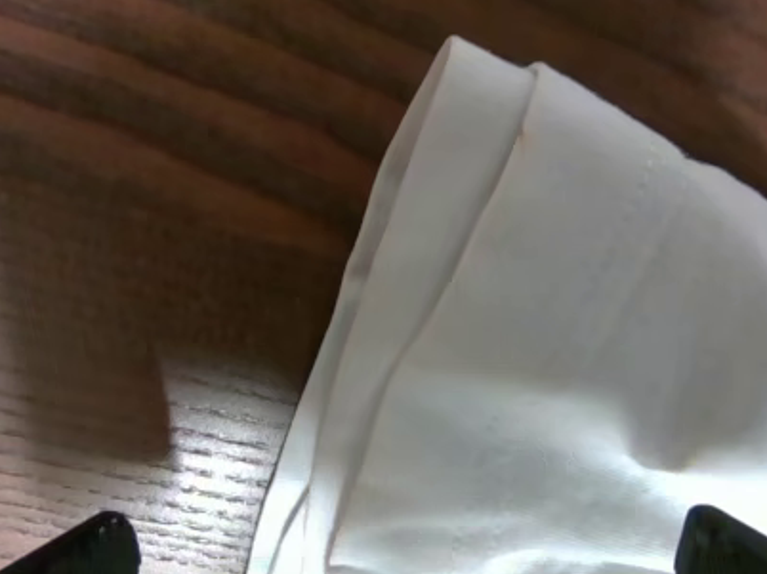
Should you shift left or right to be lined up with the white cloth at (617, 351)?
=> I'd say right.
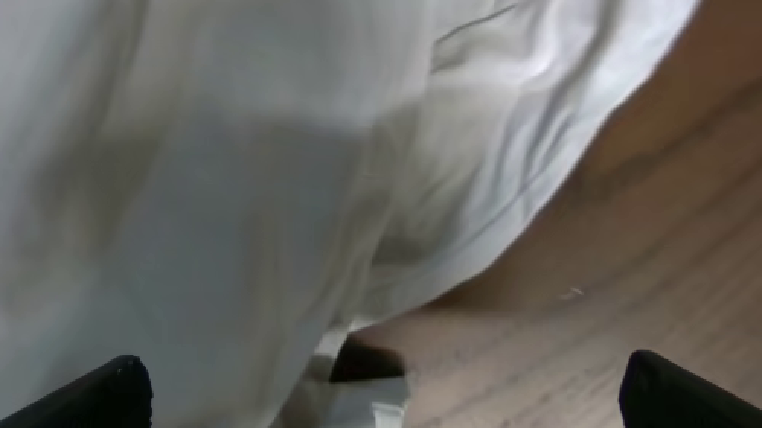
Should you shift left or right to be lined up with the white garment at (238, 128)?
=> I'd say left.
